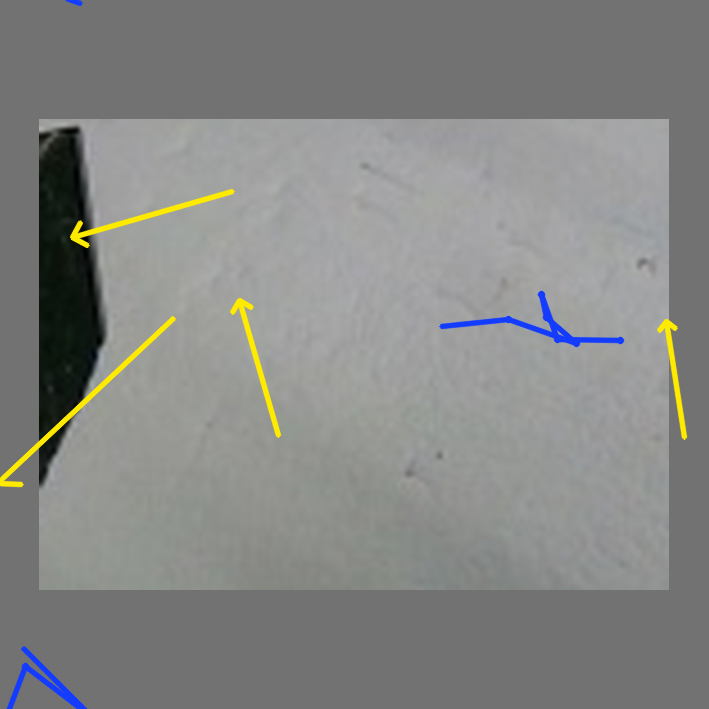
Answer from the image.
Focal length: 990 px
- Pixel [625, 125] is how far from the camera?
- 0.214 m
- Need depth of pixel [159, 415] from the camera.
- 0.184 m
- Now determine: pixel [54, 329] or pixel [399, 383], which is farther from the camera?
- pixel [399, 383]
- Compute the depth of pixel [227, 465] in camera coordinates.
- 0.177 m
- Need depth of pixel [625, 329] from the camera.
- 0.184 m
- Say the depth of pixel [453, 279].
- 0.195 m
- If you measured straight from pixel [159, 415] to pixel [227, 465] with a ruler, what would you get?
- 0.018 m
